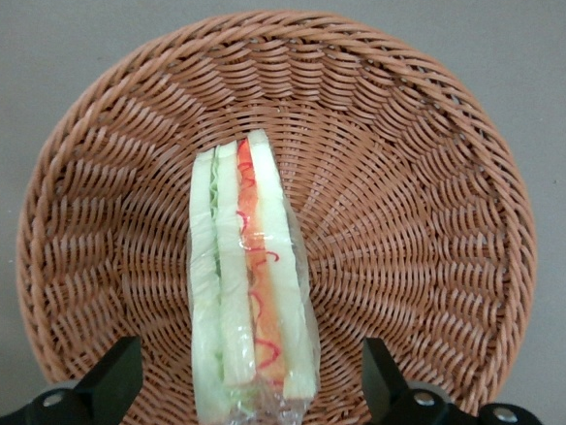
How far is the spot at <11, 209> from me, looking through this camera?
(a) 25.9 centimetres (b) 53.8 centimetres
(a) 25.9 centimetres
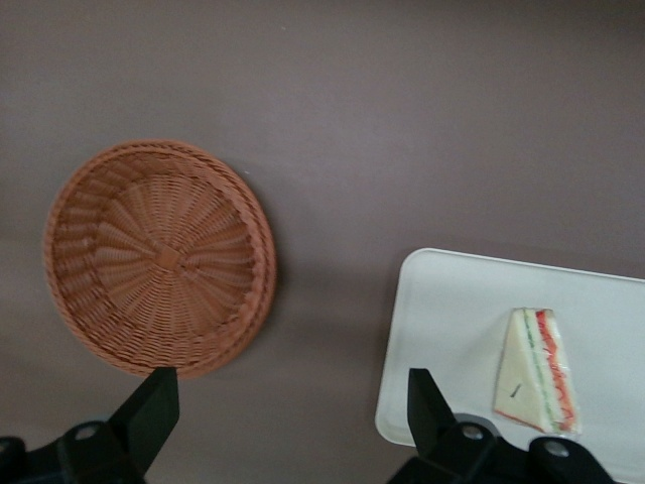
How far is the spot at <363, 435> from me, looking through this camera?
(a) 24.9 centimetres (b) 53.1 centimetres
(b) 53.1 centimetres
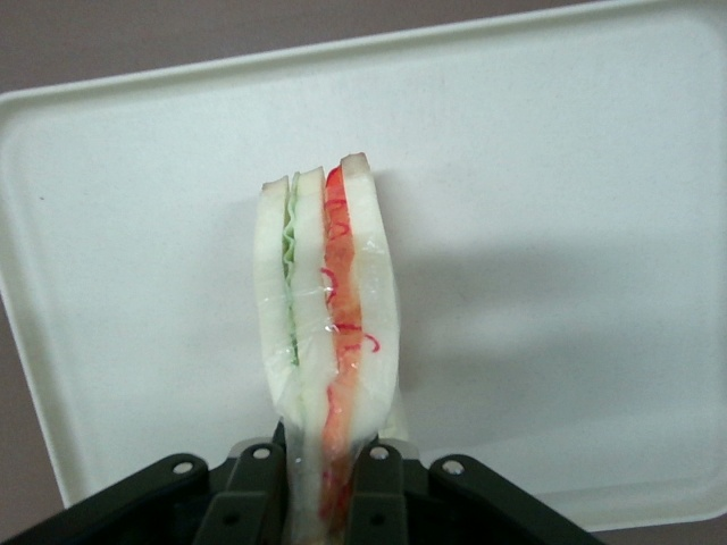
How far is the spot at <670, 454> from me, looking through this camera?
(a) 11.2 centimetres (b) 24.4 centimetres (c) 53.4 centimetres (d) 116.7 centimetres
(b) 24.4 centimetres
